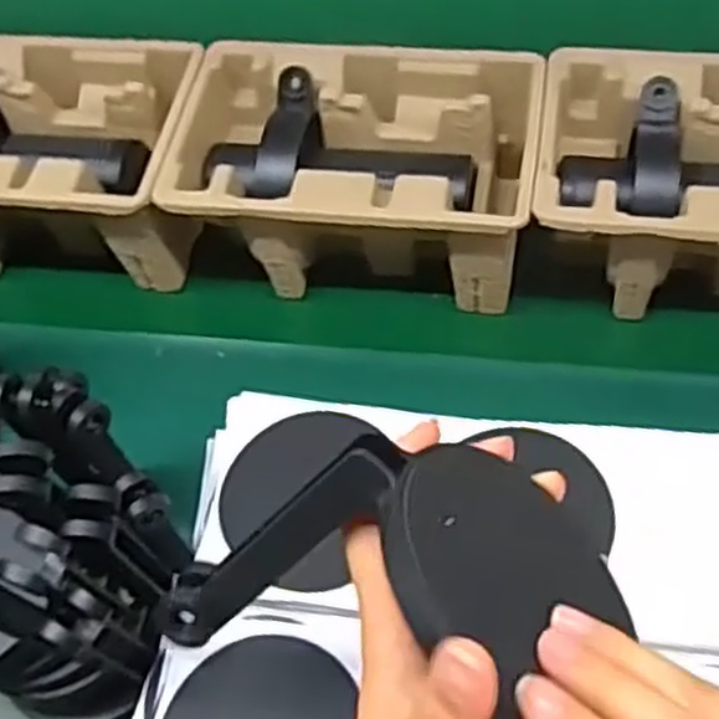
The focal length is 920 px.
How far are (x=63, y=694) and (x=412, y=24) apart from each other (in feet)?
2.951

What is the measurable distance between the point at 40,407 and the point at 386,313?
0.276 metres

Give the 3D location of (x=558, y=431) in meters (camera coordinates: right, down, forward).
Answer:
(0.103, 0.037, 0.469)

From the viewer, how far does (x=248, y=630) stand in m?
0.442

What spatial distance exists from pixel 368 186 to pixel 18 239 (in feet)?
0.898

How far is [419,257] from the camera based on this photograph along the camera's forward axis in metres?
0.623

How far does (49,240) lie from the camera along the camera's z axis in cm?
65.8

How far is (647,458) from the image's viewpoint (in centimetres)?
46.0

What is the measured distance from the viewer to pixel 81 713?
1.639ft

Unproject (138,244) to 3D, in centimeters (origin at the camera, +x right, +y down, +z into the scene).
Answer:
(-14.3, -7.5, 60.4)

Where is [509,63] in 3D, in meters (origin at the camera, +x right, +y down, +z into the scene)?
(0.097, -0.190, 0.583)

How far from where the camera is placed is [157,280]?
63.6 centimetres

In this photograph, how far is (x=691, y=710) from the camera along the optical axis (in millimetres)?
239

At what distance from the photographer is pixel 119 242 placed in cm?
60.4

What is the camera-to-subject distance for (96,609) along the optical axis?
38.3cm
